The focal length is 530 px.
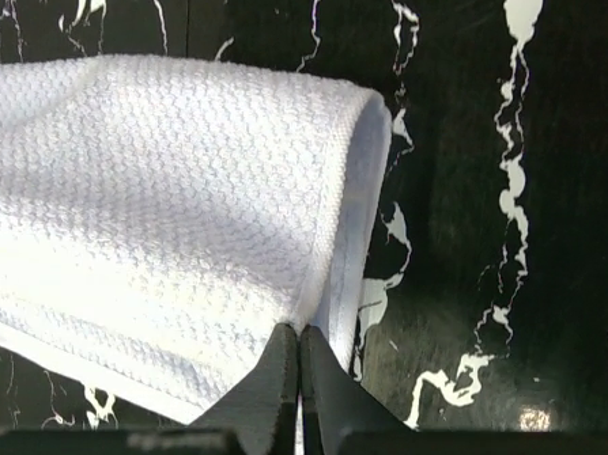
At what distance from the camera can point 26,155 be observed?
0.662 feet

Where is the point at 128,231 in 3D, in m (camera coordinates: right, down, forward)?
(-0.056, 0.001, 0.170)

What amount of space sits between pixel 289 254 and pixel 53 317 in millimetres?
159

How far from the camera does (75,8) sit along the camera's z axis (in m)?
0.242

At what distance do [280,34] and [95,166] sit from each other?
3.22 inches

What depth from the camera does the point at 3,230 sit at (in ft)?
0.605

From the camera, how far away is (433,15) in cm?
17.4

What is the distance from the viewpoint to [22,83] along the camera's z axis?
0.228 meters

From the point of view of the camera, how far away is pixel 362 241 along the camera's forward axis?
0.594ft

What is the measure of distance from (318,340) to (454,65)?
10.1cm

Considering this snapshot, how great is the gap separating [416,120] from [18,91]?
0.167 m

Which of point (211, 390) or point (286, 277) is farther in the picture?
point (211, 390)

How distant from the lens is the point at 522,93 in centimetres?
16.4

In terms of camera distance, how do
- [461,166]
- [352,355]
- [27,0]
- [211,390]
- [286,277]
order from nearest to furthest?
[286,277], [461,166], [352,355], [211,390], [27,0]

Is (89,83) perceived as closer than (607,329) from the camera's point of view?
No

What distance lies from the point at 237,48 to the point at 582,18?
0.386ft

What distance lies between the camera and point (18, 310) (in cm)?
26.9

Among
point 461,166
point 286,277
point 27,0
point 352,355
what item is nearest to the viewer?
point 286,277

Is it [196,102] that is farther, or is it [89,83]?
[89,83]

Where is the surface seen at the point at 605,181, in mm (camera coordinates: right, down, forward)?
(89, -14, 157)

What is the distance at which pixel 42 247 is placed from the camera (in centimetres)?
17.8

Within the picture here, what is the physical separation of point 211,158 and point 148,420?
14.8cm

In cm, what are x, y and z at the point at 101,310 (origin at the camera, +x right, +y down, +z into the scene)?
(-6.7, 2.7, 17.4)
